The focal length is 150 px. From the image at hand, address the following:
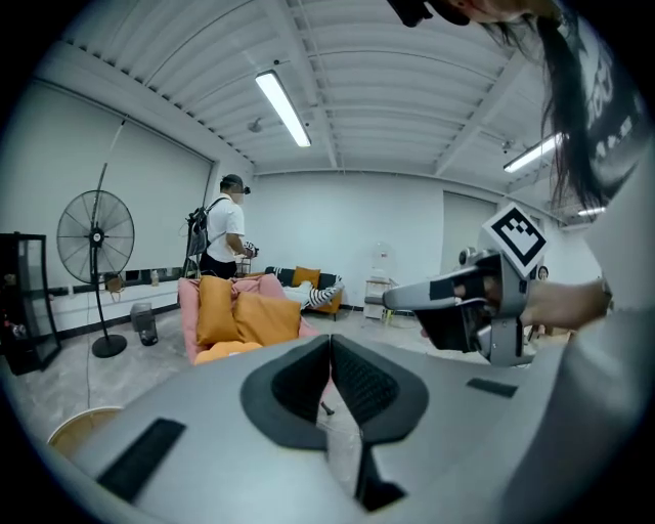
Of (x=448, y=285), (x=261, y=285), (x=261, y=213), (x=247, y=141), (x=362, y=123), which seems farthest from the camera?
(x=261, y=213)

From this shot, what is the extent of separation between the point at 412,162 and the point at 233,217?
3057mm

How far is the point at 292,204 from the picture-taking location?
303.0 cm

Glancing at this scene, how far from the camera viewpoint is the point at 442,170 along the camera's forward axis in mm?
2125

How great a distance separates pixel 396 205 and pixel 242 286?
9.122ft

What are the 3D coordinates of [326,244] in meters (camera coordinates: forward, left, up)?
(2.905, 0.030, 0.294)

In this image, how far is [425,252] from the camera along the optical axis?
100.21 inches

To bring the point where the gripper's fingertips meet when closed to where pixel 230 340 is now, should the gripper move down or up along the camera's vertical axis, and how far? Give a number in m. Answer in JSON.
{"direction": "down", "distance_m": 0.306}

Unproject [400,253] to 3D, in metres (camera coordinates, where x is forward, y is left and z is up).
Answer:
(2.636, -1.308, 0.113)

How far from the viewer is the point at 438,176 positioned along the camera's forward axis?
233.7 cm

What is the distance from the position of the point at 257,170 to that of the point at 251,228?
54.14 inches

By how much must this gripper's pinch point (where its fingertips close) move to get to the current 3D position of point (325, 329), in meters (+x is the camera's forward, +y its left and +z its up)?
(1.917, 0.044, -0.917)

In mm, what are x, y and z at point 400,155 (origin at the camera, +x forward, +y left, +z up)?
(2267, -1276, 1854)

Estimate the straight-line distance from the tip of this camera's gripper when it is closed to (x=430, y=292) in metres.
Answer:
0.10

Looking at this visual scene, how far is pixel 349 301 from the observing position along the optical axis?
2856 mm

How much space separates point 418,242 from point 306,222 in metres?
2.15

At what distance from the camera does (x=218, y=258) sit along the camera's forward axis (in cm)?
111.3

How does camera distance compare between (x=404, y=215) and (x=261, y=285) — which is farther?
(x=404, y=215)

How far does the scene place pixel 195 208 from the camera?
211.6 centimetres

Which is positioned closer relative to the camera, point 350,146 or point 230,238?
point 230,238

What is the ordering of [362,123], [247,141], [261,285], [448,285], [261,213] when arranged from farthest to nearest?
[261,213] → [247,141] → [362,123] → [261,285] → [448,285]

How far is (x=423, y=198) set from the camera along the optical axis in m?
2.54

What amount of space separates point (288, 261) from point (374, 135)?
8.912 ft

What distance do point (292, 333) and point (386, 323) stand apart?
199.3 cm

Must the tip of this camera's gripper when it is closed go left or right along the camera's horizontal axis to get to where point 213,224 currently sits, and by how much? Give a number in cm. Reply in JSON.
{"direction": "left", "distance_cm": 94.3}

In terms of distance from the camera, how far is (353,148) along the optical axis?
7.647ft

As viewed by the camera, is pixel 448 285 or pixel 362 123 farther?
pixel 362 123
